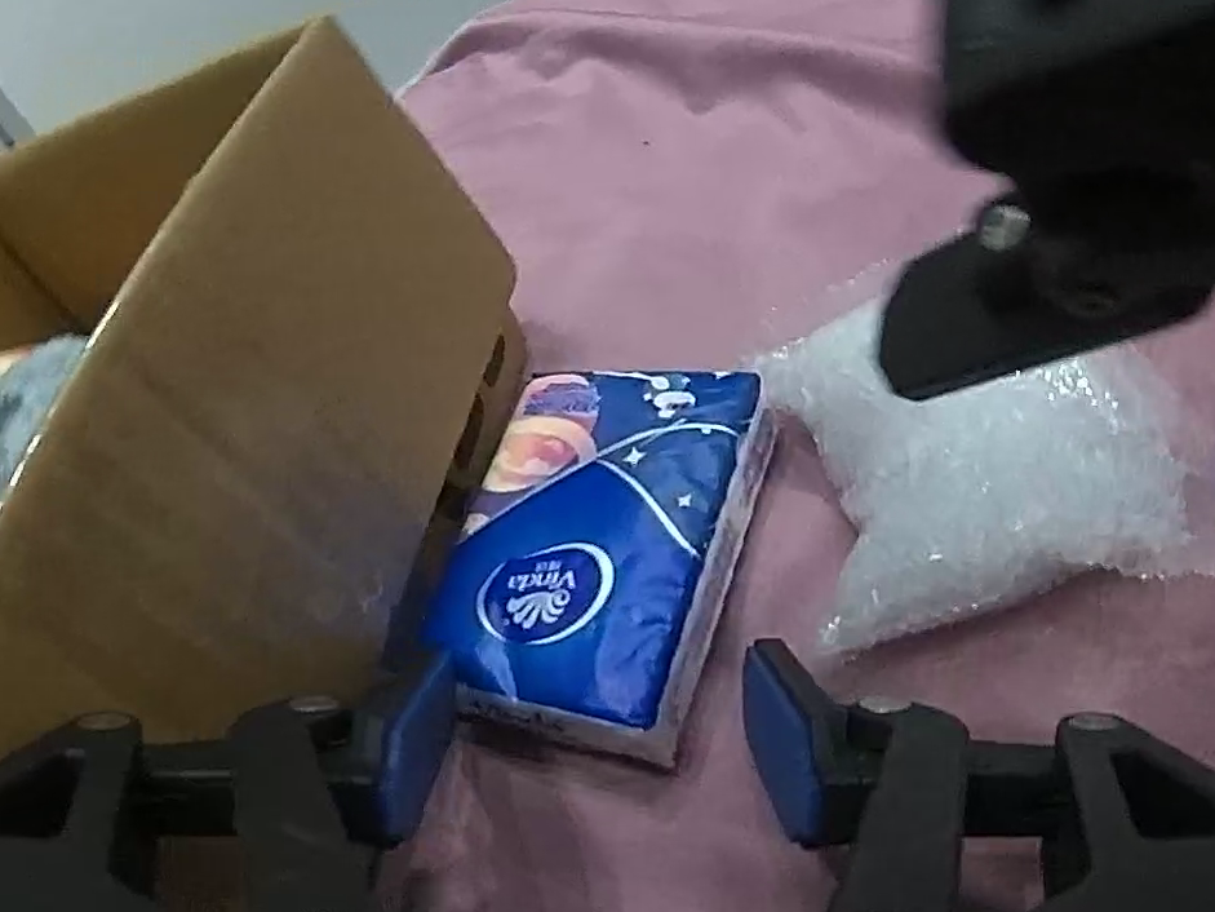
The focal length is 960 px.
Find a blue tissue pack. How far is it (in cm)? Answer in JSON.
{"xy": [580, 594], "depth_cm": 14.9}
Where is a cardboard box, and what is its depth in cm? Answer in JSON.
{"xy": [292, 390], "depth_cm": 14.2}
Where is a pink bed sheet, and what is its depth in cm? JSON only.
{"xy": [687, 133], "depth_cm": 24.9}
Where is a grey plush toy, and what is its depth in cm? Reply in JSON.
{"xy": [5, 414], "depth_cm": 16.5}
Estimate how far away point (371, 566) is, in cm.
15.4
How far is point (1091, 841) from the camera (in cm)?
6.8
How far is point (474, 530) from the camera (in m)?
0.164
